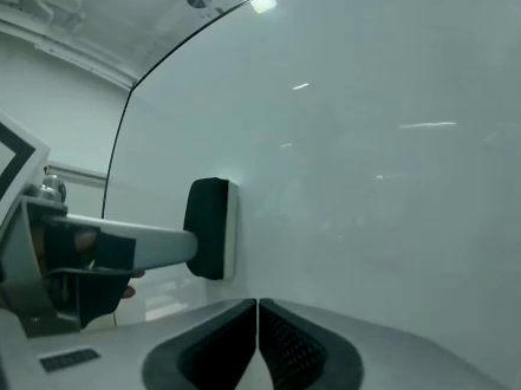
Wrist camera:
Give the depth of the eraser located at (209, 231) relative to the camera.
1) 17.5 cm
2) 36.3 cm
1

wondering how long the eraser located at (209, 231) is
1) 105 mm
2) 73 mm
1

